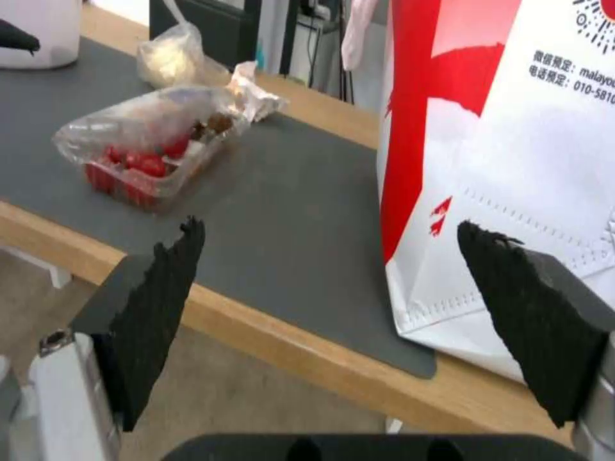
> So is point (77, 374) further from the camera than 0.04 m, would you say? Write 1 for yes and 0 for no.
1
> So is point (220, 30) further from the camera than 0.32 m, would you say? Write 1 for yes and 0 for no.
1
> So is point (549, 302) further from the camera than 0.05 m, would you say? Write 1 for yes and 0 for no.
1
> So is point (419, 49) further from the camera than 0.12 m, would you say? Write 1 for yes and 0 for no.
1
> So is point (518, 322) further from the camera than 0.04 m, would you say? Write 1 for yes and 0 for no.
1
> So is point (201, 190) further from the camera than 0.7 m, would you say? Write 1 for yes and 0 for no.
0
